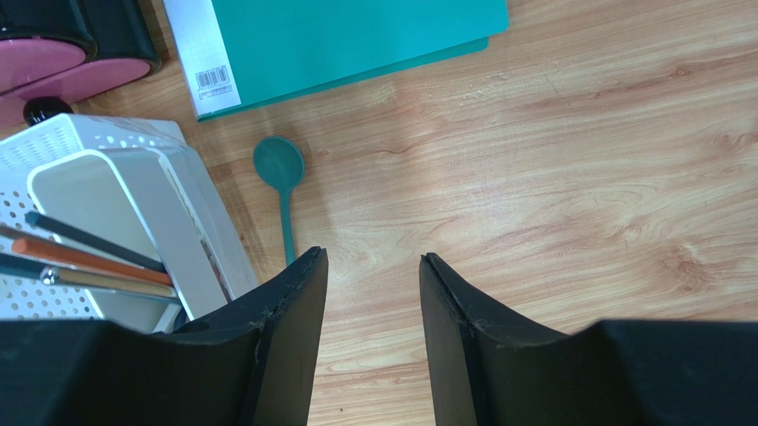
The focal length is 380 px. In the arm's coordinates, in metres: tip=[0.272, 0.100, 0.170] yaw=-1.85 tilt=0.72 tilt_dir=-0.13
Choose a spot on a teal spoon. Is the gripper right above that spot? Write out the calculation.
Teal spoon: pixel (277, 155)
Going straight down, the gripper lands at: (401, 198)
Gap right in the picture ~ -0.096 m
Gap up in the picture ~ 0.035 m
Picture right, in the arm's axes = (cos(yaw), sin(yaw)) = (cos(-1.85), sin(-1.85)) = (-0.276, -0.961)
Picture up, in the arm's axes = (-sin(yaw), cos(yaw)) = (0.961, -0.276)
Move = gap right * picture right + gap up * picture up = -0.096 * (-0.276, -0.961) + 0.035 * (0.961, -0.276) = (0.060, 0.083) m
New position = tip + move = (0.272, 0.100) + (0.060, 0.083) = (0.332, 0.183) m
Length of the move = sqrt(0.060**2 + 0.083**2) = 0.102 m
Lined up (within 0.02 m)? 0.102 >= 0.02, so no
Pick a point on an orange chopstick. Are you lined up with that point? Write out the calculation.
Orange chopstick: pixel (54, 252)
Going straight down, the gripper lands at: (401, 198)
Gap right in the picture ~ -0.100 m
Gap up in the picture ~ 0.009 m, ignoring height (the point only appears below the landing spot because of the viewpoint)
Picture right, in the arm's axes = (cos(yaw), sin(yaw)) = (cos(-1.85), sin(-1.85)) = (-0.276, -0.961)
Picture up, in the arm's axes = (-sin(yaw), cos(yaw)) = (0.961, -0.276)
Move = gap right * picture right + gap up * picture up = -0.100 * (-0.276, -0.961) + 0.009 * (0.961, -0.276) = (0.036, 0.094) m
New position = tip + move = (0.272, 0.100) + (0.036, 0.094) = (0.308, 0.194) m
Length of the move = sqrt(0.036**2 + 0.094**2) = 0.101 m
Lined up (within 0.02 m)? 0.101 >= 0.02, so no
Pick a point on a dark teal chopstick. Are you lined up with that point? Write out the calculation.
Dark teal chopstick: pixel (122, 253)
Going straight down, the gripper lands at: (401, 198)
Gap right in the picture ~ -0.110 m
Gap up in the picture ~ -0.002 m
Picture right, in the arm's axes = (cos(yaw), sin(yaw)) = (cos(-1.85), sin(-1.85)) = (-0.276, -0.961)
Picture up, in the arm's axes = (-sin(yaw), cos(yaw)) = (0.961, -0.276)
Move = gap right * picture right + gap up * picture up = -0.110 * (-0.276, -0.961) + (-0.002) * (0.961, -0.276) = (0.028, 0.106) m
New position = tip + move = (0.272, 0.100) + (0.028, 0.106) = (0.300, 0.206) m
Length of the move = sqrt(0.028**2 + 0.106**2) = 0.110 m
Lined up (within 0.02 m)? 0.110 >= 0.02, so no
